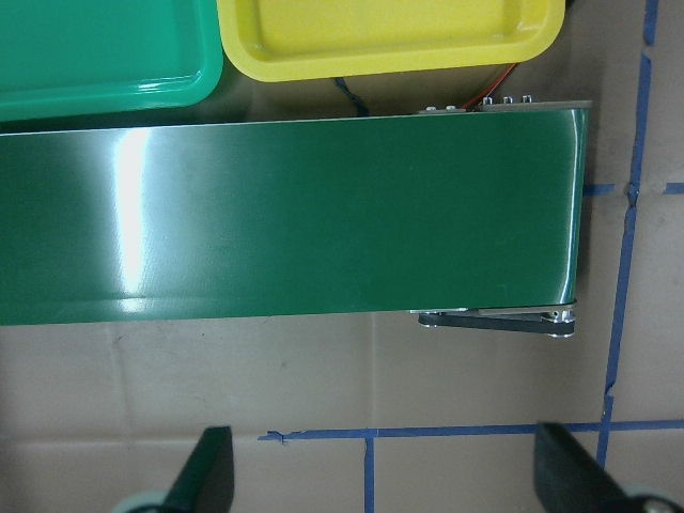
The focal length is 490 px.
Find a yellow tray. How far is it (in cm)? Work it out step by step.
Position in the image: (279, 40)
Endpoints: (222, 40), (552, 40)
Span in pixels = 552 - 222 = 330 px
True span: about 25.2 cm
Distance from the camera = focal length * true span / span in pixels = 490 * 25.2 / 330 = 37.4 cm
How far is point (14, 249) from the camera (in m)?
0.38
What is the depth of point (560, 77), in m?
0.41
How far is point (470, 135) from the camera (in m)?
0.36
